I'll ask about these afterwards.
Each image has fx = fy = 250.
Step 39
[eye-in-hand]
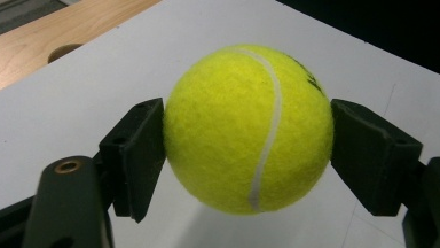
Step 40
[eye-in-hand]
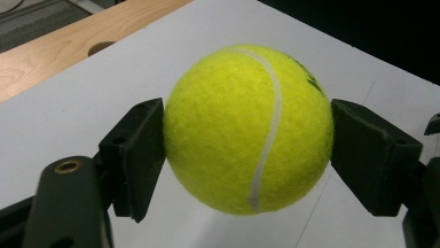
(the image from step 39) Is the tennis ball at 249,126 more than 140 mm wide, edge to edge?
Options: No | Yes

No

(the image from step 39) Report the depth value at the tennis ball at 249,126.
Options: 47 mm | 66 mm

66 mm

